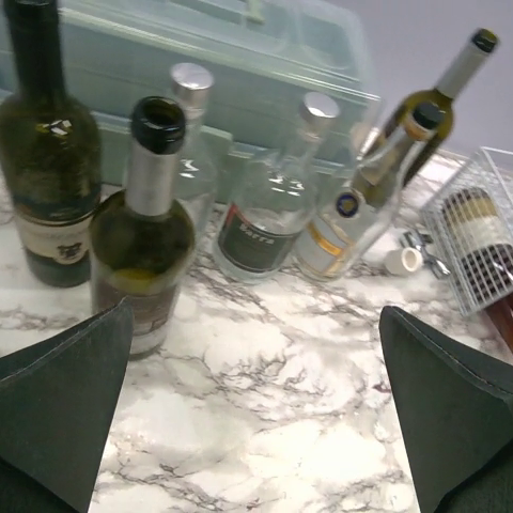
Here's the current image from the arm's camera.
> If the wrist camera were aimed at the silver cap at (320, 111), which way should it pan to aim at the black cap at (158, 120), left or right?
left
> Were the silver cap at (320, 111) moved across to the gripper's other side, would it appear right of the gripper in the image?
no
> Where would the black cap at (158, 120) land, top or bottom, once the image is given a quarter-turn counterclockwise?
bottom
